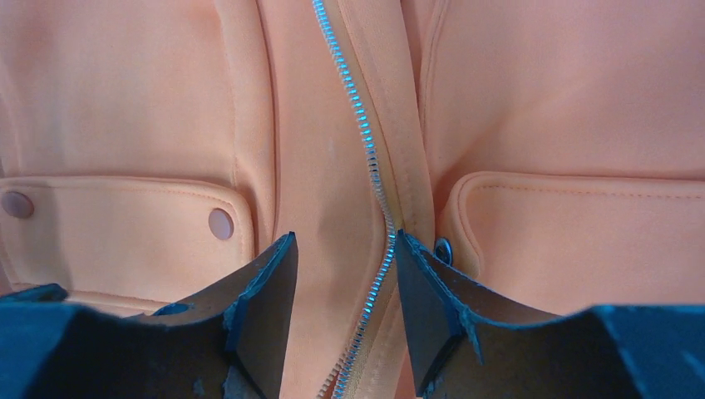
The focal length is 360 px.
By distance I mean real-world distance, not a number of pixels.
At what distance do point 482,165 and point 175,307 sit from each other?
12.1 centimetres

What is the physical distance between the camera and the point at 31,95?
0.194m

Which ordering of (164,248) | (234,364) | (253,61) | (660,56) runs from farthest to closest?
1. (164,248)
2. (253,61)
3. (660,56)
4. (234,364)

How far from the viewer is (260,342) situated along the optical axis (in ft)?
0.286

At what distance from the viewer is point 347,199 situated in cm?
15.8

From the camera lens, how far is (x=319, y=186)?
16.0 cm

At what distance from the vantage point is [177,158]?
18.0 cm

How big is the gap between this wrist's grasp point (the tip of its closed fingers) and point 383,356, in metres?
0.053

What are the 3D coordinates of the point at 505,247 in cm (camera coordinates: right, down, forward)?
(6.4, 1.9, 14.8)

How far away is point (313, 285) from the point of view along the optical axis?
0.167 meters

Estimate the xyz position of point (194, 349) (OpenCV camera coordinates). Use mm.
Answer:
(-23, 22, 52)

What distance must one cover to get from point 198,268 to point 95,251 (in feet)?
0.210

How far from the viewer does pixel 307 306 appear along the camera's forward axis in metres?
0.170

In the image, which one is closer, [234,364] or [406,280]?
[234,364]

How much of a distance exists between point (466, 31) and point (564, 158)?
0.207 ft

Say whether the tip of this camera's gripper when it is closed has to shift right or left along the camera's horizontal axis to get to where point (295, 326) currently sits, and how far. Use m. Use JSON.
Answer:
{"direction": "left", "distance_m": 0.025}

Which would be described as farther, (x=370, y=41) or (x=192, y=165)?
(x=192, y=165)

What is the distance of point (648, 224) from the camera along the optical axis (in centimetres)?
13.4

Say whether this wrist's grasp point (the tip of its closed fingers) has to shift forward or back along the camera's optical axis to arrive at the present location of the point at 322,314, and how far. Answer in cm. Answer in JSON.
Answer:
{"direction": "forward", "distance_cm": 1.9}

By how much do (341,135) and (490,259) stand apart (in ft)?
0.269

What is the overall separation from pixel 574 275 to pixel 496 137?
6.4 centimetres

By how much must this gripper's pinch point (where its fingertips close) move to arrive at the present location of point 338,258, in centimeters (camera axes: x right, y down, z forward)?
(-0.4, 0.9, 1.3)

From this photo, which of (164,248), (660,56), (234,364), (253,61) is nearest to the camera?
(234,364)

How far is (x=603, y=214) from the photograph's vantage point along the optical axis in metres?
0.138

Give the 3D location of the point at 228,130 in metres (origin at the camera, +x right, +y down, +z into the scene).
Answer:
(-0.058, -0.034, 0.170)

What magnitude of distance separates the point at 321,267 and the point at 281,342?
0.054 metres

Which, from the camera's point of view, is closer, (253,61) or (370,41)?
(370,41)
